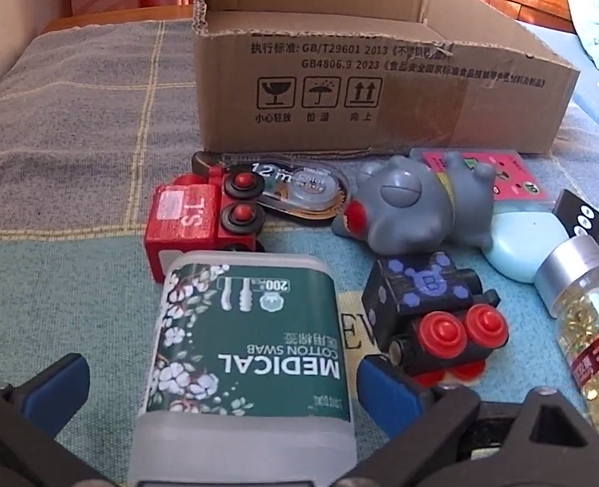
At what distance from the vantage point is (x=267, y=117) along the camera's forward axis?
0.235 metres

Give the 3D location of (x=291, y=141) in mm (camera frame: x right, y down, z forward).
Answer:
(-4, -57, 251)

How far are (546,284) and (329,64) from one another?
0.500 ft

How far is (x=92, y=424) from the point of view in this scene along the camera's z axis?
0.143 meters

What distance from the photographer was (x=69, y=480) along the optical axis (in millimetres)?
56

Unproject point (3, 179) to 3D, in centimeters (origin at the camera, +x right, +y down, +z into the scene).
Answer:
(-17.0, -3.9, 21.7)

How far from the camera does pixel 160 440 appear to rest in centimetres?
10.6

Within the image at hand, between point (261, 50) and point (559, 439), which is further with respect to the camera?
point (261, 50)

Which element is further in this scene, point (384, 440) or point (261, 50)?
point (261, 50)

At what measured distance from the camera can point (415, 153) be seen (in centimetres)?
26.7

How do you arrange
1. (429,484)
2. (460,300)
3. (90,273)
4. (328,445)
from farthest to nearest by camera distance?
(90,273), (460,300), (328,445), (429,484)

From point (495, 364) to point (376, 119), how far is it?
0.147m

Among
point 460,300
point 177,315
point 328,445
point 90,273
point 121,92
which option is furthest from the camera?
point 121,92

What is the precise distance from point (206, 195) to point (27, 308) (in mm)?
96

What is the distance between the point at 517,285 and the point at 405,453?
0.174 meters

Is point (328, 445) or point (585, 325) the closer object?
point (328, 445)

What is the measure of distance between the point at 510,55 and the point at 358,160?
0.386 ft

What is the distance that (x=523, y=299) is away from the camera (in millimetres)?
210

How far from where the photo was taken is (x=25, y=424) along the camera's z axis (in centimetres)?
6.9

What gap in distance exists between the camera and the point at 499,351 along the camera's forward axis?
188 mm

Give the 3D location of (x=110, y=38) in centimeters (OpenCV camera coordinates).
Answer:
(-16.5, -18.9, 35.3)

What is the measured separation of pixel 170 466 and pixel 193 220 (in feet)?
0.346

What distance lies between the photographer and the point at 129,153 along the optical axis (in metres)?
0.243
